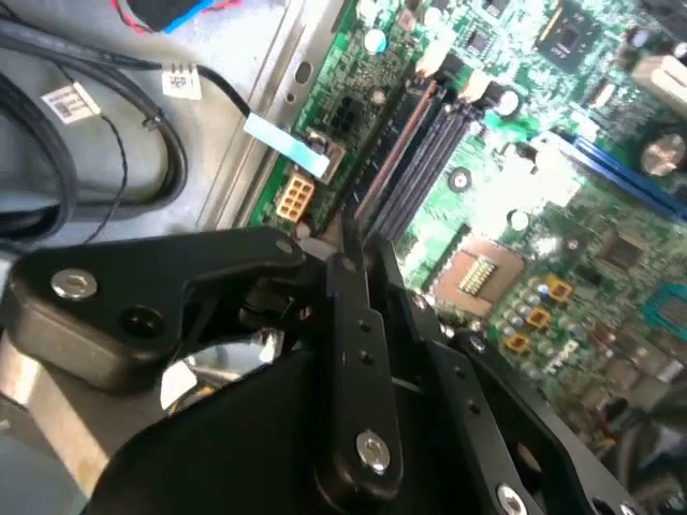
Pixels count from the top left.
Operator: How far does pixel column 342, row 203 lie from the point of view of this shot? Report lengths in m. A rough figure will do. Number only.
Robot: 0.19
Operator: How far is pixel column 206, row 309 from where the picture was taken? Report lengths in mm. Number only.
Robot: 92
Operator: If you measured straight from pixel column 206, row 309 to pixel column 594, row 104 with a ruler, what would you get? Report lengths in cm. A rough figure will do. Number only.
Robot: 19
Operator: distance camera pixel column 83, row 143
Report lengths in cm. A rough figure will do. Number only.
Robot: 19
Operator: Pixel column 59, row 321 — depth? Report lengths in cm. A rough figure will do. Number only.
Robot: 6
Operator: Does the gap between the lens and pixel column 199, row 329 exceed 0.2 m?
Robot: No
